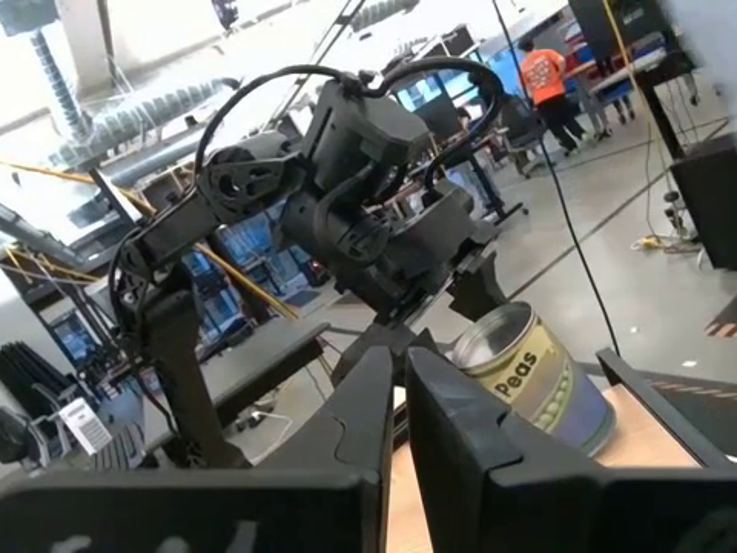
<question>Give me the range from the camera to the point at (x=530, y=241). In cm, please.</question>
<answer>394.5 cm from the camera.</answer>
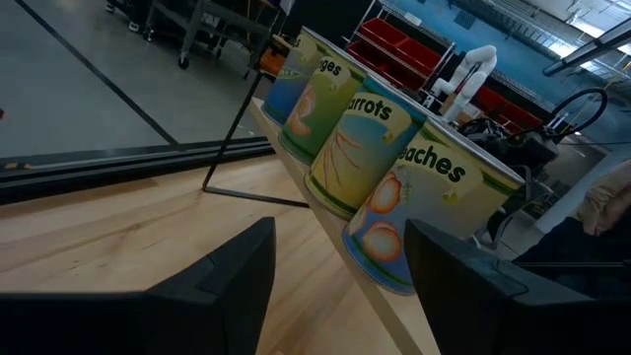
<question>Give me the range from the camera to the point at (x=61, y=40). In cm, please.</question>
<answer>243.3 cm from the camera.</answer>
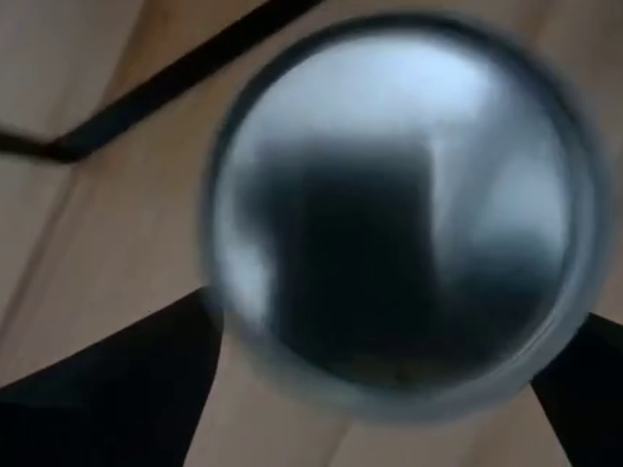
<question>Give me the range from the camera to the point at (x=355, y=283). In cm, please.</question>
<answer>7.1 cm from the camera.</answer>
